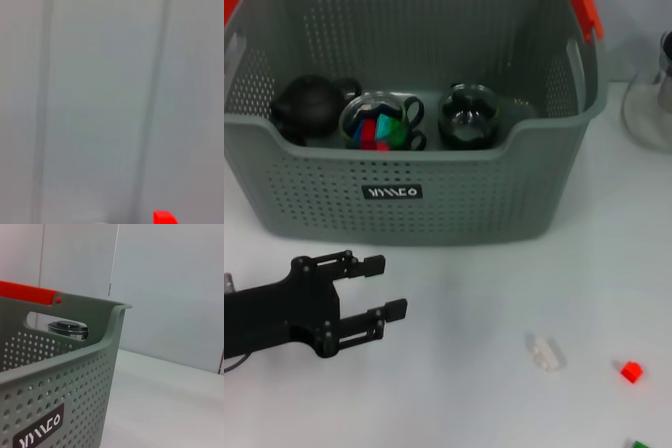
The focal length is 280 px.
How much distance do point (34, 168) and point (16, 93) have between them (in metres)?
0.167

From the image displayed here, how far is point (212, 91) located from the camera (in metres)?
0.619

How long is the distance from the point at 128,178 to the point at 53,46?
342mm

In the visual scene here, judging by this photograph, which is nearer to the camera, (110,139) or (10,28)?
(10,28)

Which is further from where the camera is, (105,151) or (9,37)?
(105,151)

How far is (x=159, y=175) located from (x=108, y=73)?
0.894 feet

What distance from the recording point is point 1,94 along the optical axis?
53.3 centimetres

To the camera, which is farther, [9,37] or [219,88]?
[219,88]

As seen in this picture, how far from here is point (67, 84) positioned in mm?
558

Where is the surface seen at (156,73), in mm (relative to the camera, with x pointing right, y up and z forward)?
(93, 81, 597)

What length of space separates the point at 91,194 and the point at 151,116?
0.739 feet

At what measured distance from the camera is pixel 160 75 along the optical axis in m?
0.599

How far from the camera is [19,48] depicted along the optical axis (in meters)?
0.517

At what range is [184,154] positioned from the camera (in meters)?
0.651

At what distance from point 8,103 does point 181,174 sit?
1.355 ft

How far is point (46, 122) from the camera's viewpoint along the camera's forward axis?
0.572 meters

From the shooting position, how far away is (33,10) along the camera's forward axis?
0.504 meters

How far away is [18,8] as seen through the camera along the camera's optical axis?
1.631 feet

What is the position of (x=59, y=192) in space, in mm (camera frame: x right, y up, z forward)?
(-116, -178, 628)

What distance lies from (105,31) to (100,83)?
102 millimetres

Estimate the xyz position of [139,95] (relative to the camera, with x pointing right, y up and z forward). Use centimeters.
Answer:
(5.8, 3.5, 60.4)
